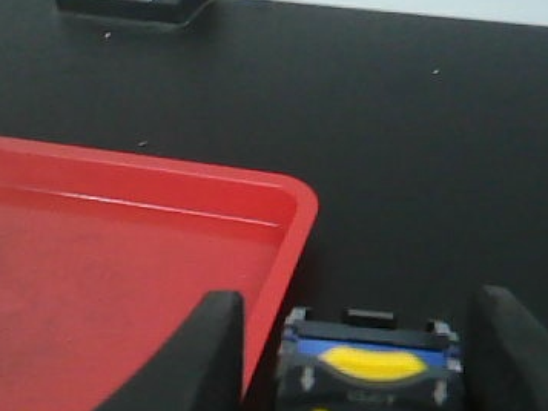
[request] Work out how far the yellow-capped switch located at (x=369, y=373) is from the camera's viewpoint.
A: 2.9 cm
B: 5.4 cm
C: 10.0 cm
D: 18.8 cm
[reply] C: 10.0 cm
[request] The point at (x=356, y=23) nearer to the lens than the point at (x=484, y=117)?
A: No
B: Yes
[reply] A: No
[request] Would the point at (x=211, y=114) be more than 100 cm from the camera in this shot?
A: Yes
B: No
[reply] B: No
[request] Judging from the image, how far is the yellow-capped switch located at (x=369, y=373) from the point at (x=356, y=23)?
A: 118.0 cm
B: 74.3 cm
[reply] B: 74.3 cm
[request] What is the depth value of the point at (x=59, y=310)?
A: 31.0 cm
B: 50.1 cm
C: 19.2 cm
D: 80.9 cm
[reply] B: 50.1 cm
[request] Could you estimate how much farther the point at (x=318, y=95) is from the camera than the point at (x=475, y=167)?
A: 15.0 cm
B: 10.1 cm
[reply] B: 10.1 cm
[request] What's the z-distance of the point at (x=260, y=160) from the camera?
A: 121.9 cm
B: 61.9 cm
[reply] B: 61.9 cm
